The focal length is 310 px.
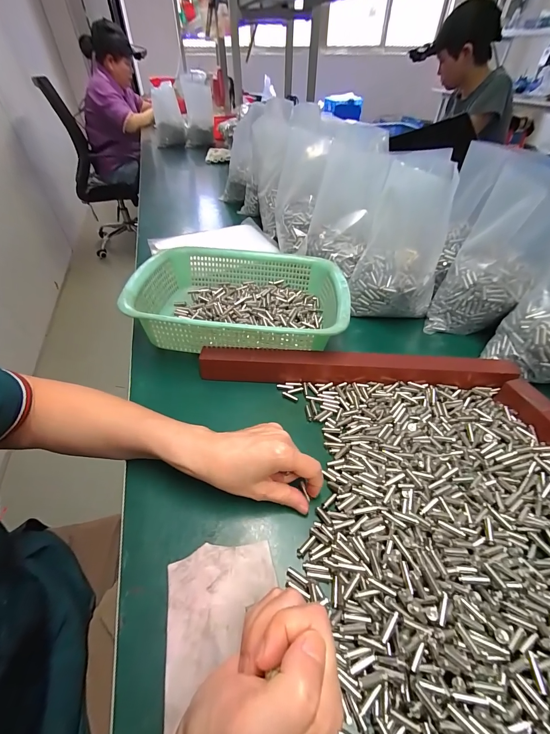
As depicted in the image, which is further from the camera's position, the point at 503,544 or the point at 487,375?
the point at 487,375

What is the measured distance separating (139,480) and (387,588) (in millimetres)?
239

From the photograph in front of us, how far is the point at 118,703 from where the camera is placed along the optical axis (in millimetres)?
196

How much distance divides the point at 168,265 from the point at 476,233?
47.7 centimetres

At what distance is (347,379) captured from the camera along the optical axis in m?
0.403

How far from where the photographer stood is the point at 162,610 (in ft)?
0.766

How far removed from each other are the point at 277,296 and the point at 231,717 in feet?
1.447

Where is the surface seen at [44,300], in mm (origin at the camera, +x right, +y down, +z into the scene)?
(-1426, -414, 1909)

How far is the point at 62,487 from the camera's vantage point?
466mm

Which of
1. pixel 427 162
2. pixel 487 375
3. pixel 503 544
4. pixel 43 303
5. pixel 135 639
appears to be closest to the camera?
pixel 135 639

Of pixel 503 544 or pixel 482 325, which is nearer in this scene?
pixel 503 544

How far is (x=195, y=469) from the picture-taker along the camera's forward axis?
0.270 m

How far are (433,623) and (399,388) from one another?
23.7 centimetres

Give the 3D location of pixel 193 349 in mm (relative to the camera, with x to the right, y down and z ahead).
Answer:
(-109, -23, 414)

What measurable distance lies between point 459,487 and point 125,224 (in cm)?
268.1

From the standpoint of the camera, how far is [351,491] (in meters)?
0.292

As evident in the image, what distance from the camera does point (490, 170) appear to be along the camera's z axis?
447 mm

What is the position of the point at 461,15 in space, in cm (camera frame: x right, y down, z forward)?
(64.6, -121.5, 106.6)

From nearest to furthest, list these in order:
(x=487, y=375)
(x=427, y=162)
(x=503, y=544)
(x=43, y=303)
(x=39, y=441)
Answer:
(x=503, y=544) < (x=39, y=441) < (x=487, y=375) < (x=427, y=162) < (x=43, y=303)

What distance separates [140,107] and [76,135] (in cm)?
48.0

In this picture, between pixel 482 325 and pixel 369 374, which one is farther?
pixel 482 325

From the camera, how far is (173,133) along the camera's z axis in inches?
56.86

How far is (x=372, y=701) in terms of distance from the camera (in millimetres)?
197
